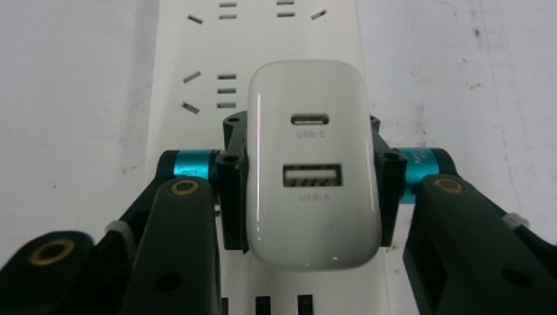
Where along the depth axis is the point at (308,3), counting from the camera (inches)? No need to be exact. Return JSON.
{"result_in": 5}
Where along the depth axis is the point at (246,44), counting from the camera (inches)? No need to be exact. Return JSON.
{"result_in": 5}
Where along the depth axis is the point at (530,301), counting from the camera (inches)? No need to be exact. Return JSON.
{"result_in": 2}
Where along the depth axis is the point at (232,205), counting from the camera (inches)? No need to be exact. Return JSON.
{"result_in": 3}
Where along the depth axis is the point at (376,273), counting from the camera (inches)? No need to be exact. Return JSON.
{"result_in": 4}
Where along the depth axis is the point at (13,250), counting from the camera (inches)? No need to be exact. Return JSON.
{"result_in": 5}
